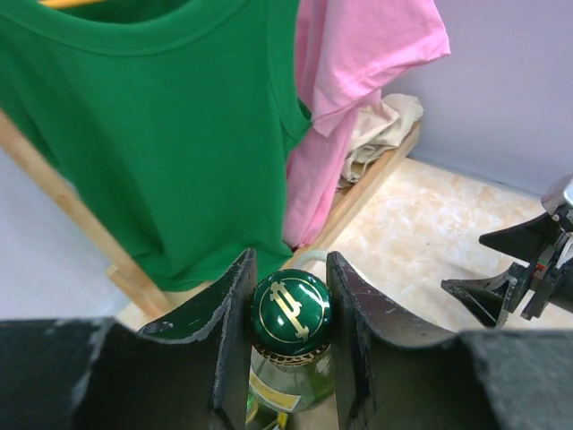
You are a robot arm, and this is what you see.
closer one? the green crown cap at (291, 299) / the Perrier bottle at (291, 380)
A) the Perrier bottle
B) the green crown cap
B) the green crown cap
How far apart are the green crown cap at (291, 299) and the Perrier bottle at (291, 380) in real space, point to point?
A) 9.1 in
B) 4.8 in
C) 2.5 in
C) 2.5 in
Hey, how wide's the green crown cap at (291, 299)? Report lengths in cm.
2.3 cm
